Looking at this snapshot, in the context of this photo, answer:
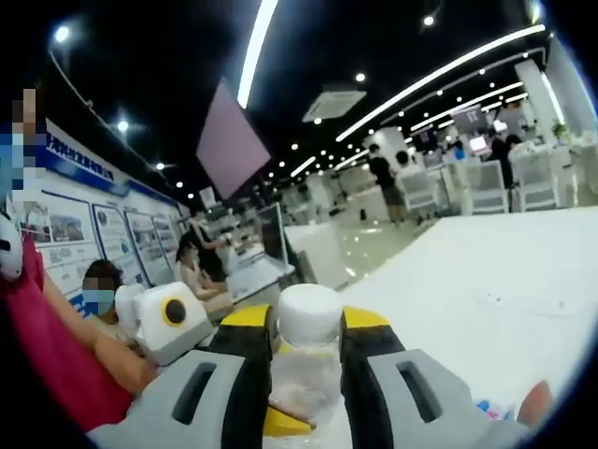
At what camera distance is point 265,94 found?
2612 millimetres

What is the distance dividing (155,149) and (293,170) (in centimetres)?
330.2

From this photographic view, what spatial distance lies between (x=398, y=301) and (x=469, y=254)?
12.64 inches

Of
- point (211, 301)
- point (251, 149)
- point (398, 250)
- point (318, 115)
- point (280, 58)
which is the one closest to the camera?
point (251, 149)

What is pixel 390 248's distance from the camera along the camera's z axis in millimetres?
2759

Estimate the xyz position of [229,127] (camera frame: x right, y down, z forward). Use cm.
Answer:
(-26.3, -33.1, 61.8)

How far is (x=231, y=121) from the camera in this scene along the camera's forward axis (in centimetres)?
58.7

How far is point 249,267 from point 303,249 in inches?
45.80

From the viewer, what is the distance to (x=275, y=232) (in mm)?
782

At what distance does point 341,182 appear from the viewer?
5031mm

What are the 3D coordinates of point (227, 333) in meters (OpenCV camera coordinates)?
(-0.034, 0.050, 0.073)

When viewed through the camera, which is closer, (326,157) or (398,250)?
(398,250)

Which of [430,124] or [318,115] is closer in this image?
[318,115]

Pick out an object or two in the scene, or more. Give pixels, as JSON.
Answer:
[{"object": "white cap", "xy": [309, 313]}, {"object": "red sleeve", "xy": [51, 360]}]

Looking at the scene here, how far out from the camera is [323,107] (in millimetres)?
2945

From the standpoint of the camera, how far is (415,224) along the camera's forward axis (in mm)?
3135

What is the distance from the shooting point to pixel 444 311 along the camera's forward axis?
0.355 metres

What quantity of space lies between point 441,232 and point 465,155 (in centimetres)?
474.4
